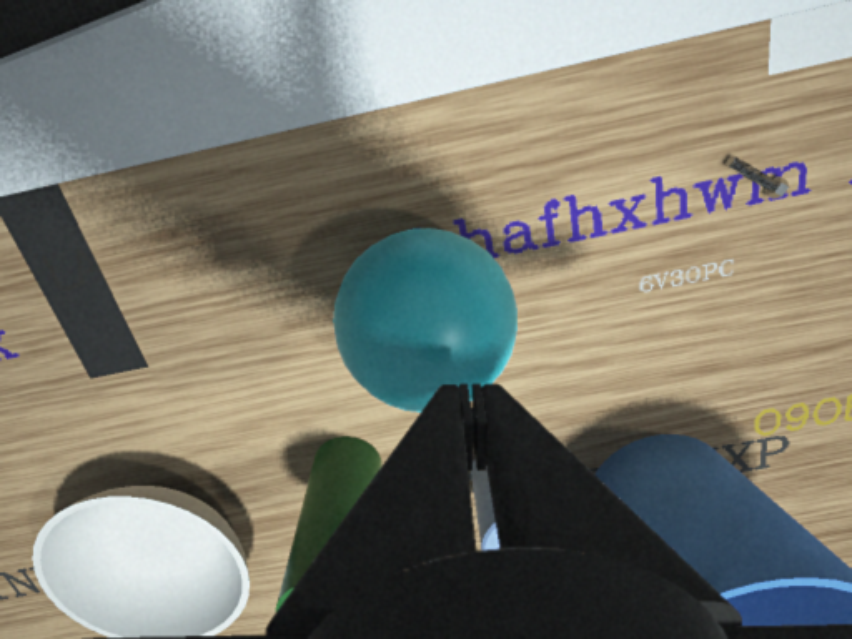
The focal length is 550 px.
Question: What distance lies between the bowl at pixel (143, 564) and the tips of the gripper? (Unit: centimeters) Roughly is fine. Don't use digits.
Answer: twenty-one centimetres

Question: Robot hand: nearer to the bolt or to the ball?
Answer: the ball

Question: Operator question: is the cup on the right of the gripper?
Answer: yep

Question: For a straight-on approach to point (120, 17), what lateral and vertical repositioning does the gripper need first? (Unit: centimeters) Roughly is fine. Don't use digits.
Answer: left by ten centimetres, up by nine centimetres

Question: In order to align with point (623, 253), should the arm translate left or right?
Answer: right

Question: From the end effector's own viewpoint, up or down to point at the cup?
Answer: down

